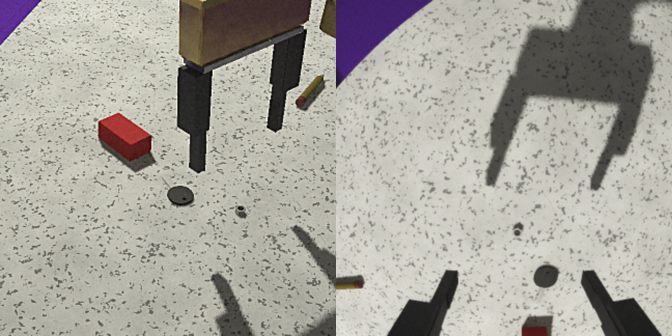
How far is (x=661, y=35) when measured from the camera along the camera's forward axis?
210 mm

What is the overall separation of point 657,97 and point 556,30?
5.42 inches

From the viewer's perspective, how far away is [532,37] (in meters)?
0.221

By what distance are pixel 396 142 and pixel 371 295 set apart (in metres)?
0.215

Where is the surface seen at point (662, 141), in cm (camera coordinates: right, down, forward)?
(18.0, -3.0, 21.8)

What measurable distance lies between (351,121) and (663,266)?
0.430 meters

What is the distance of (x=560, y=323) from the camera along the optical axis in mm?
235

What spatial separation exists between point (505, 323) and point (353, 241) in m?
0.219

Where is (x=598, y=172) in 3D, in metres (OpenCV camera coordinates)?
(0.098, 0.004, 0.224)

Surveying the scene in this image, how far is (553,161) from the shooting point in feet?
0.743

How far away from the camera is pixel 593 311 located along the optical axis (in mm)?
232

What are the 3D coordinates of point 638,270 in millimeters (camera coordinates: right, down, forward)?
(161, 123, 227)

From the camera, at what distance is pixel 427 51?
0.228 meters

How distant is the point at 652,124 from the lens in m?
0.218

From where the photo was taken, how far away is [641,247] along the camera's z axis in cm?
22.5

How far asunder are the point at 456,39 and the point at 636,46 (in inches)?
8.22

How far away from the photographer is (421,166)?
0.234 metres
